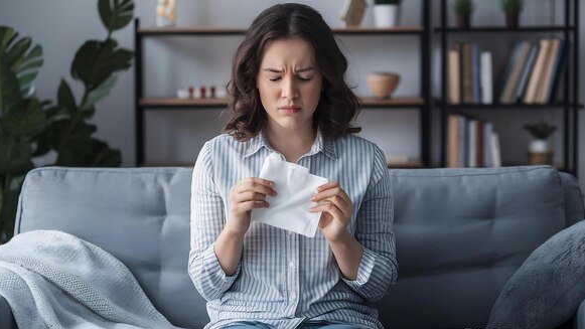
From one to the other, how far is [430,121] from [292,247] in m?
2.98

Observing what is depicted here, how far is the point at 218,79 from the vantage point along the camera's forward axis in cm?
508

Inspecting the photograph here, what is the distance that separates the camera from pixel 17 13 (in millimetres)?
4989

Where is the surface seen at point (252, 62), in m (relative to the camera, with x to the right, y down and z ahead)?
(-0.08, -0.21, 2.04)

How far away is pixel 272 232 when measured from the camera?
2.04 metres

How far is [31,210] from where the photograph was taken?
256 cm

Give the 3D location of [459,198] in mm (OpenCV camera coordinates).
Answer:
(441, 90, 2554)

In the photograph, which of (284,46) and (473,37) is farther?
(473,37)

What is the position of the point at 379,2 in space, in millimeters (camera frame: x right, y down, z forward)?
(435, -814, 4859)

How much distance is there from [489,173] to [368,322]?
75 centimetres

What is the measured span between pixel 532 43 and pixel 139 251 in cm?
295

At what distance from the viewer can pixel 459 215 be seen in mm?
2544

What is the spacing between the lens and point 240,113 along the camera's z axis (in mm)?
2105

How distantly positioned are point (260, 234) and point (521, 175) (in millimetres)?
900

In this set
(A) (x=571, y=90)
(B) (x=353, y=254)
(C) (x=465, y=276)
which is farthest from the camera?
(A) (x=571, y=90)

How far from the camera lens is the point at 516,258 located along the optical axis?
8.33 feet

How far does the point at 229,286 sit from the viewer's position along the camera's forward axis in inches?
79.6

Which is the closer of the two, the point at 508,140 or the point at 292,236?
the point at 292,236

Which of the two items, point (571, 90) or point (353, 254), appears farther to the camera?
point (571, 90)

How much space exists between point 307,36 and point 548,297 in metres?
0.85

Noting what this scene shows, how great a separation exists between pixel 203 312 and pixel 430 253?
1.98ft

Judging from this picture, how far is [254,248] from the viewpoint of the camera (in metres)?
2.03

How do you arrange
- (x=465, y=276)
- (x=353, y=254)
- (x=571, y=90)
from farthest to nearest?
(x=571, y=90), (x=465, y=276), (x=353, y=254)
